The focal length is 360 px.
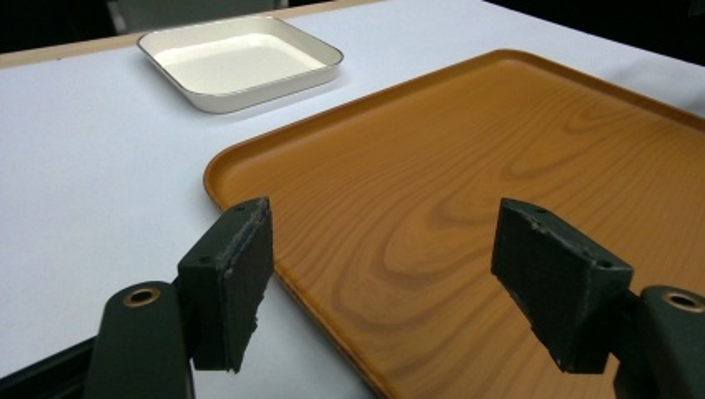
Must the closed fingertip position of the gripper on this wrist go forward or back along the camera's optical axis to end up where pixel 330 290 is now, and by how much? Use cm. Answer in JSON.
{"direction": "forward", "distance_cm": 6.1}

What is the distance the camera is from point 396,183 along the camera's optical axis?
23.6 cm

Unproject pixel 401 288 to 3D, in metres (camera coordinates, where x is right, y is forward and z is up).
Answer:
(0.024, 0.178, -0.044)

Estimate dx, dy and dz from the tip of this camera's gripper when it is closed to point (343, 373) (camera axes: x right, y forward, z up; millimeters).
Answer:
(-13, 36, -64)

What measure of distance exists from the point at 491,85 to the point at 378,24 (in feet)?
0.64

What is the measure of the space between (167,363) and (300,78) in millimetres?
289

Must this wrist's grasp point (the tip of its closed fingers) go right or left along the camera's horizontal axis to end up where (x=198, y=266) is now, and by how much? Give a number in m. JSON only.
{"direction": "left", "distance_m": 0.038}

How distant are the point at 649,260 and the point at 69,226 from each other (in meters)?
0.33

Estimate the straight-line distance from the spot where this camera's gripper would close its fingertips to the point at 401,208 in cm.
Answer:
10.8

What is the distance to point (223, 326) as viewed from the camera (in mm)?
68

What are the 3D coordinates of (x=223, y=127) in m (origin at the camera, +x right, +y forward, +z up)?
(-0.099, 0.276, 0.056)

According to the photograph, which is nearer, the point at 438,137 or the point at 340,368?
the point at 340,368

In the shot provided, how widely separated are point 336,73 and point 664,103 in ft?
1.00

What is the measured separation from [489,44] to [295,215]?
0.38 metres

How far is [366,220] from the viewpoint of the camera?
8.26 inches

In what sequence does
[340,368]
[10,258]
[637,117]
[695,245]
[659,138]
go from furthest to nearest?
[637,117] > [659,138] > [695,245] > [10,258] > [340,368]

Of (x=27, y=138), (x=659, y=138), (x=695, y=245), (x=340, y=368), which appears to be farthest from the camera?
(x=659, y=138)

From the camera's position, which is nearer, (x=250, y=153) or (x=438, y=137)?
(x=250, y=153)

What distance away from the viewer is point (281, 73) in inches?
13.66

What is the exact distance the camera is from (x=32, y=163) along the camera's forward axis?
0.23m

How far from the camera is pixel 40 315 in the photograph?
16.0cm

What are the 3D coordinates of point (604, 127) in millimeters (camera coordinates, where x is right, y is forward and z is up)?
(220, 312, 63)

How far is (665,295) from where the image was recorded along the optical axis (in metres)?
0.07

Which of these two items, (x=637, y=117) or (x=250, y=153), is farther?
(x=637, y=117)

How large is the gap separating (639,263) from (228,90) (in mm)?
323

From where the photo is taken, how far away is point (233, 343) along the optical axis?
70 mm

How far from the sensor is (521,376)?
0.15 metres
